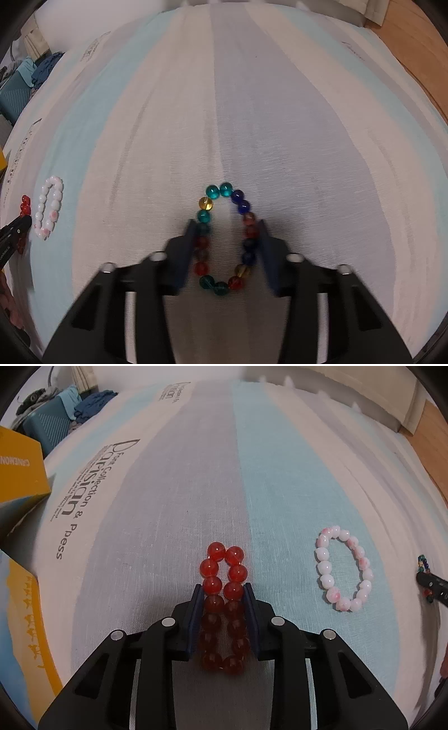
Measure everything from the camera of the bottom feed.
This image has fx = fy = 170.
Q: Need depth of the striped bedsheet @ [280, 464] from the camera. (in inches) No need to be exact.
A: approximately 8 in
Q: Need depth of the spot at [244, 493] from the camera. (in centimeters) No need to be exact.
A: approximately 17 cm
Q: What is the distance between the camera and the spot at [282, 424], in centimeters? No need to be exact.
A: approximately 29 cm
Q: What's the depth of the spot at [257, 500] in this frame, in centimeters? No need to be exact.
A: approximately 16 cm
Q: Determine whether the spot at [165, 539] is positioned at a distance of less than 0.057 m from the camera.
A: no
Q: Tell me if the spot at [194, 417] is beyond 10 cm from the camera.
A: yes
